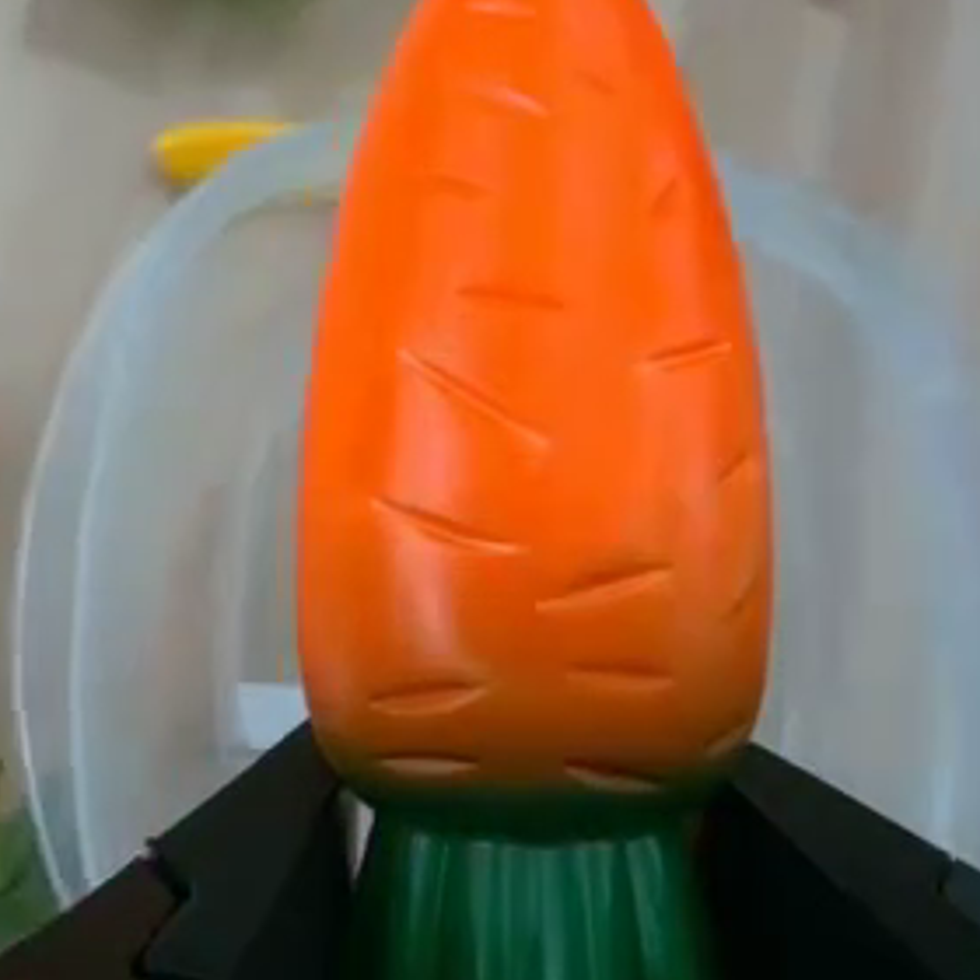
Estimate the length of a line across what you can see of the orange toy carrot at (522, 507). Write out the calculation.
Physical size ≈ 3.4 cm
Endpoints: (302, 507), (768, 507)
Apparent size = 768 - 302 = 466 px
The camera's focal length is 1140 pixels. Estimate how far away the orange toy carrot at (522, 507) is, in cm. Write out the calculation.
Depth = focal length × physical size / apparent size = 1140 × 3.4 / 466 = 8.3 cm
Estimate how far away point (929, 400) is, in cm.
27.0
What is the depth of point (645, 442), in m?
0.079
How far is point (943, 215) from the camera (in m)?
0.276
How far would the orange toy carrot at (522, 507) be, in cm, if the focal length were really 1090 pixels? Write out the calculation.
Depth = focal length × physical size / apparent size = 1090 × 3.4 / 466 = 8.0 cm
